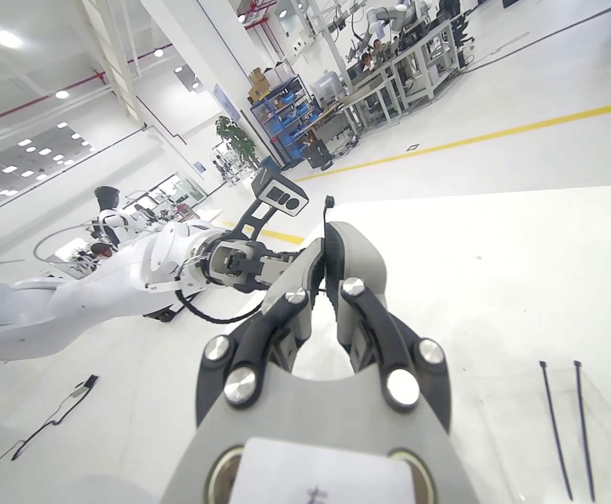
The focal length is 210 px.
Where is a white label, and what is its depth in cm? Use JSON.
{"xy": [277, 471], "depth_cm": 4.5}
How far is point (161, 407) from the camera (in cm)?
156.5
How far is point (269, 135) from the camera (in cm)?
466.2
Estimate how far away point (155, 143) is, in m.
5.95
